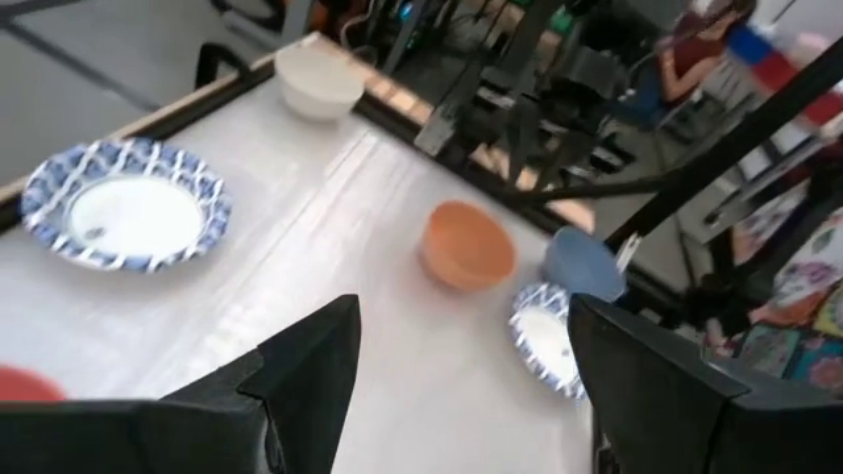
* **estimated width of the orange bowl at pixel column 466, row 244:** 0.148 m.
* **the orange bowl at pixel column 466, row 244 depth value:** 0.704 m.
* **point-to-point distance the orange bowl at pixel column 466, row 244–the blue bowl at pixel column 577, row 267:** 0.239 m.
